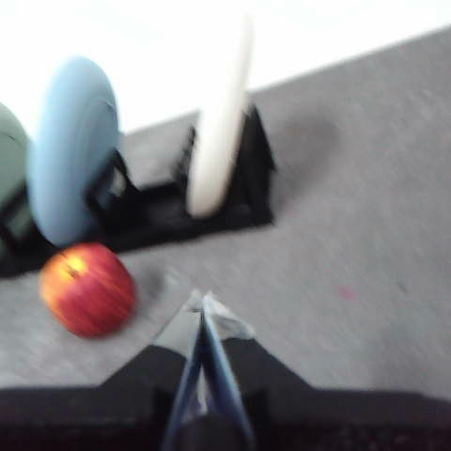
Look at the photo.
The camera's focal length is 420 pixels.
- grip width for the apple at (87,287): 6.5 cm
